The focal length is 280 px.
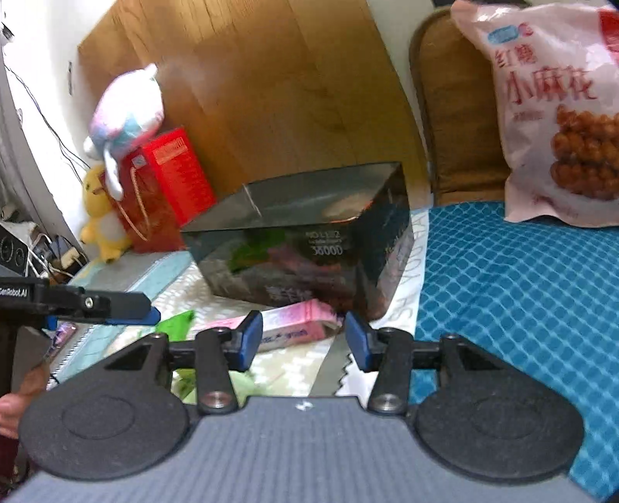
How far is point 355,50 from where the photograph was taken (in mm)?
263

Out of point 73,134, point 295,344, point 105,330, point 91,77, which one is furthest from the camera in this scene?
point 73,134

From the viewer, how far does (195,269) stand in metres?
0.361

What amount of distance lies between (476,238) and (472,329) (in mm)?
100

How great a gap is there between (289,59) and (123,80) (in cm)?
27.0

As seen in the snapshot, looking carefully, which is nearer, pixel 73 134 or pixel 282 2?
pixel 282 2

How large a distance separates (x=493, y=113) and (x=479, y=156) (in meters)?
0.056

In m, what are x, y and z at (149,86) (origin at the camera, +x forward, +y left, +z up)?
(0.355, 0.238, 0.254)

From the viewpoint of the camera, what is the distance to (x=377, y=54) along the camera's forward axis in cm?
25.7

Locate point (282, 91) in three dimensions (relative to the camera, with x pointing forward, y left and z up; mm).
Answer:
(334, 24, 204)

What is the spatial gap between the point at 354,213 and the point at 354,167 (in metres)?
0.105

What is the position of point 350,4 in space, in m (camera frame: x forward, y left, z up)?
(0.226, -0.053, 0.265)

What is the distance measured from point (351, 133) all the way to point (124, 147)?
33.4cm

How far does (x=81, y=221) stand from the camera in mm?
687

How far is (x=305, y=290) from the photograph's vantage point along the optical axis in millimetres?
220

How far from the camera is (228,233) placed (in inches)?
8.93

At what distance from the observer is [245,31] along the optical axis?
0.294 meters

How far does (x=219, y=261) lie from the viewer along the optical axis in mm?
259

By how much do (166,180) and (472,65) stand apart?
1.439ft

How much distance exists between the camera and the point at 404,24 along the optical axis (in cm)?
23.2

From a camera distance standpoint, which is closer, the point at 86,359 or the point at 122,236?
the point at 86,359

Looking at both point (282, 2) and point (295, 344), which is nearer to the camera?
point (295, 344)

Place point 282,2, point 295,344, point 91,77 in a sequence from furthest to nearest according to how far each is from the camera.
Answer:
point 91,77
point 282,2
point 295,344
